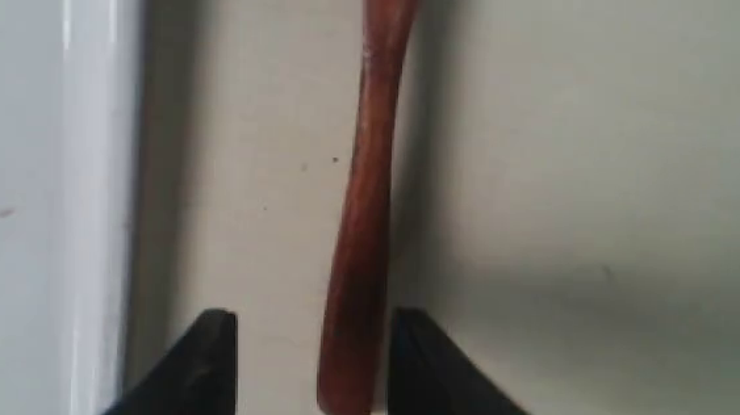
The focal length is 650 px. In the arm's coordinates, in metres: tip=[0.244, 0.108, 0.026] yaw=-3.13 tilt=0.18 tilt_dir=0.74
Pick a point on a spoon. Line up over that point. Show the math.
Spoon: pixel (372, 185)
Where the gripper would land: (333, 257)
Offset right in the picture: about 0.008 m
Offset up in the picture: about 0.019 m
Picture right, in the arm's axes = (cos(yaw), sin(yaw)) = (cos(-3.13), sin(-3.13)) = (-1.000, -0.012)
Picture up, in the arm's axes = (-sin(yaw), cos(yaw)) = (0.012, -1.000)
Move = offset right * picture right + offset up * picture up = 0.008 * (-1.000, -0.012) + 0.019 * (0.012, -1.000) = (-0.008, -0.019) m
Goal = tip + move = (0.244, 0.108) + (-0.008, -0.019) = (0.236, 0.089) m
Distance to move = sqrt((-0.008)^2 + (-0.019)^2) = 0.021 m
Lined up to begin with (within 0.02 m)? 0.021 >= 0.02, so no
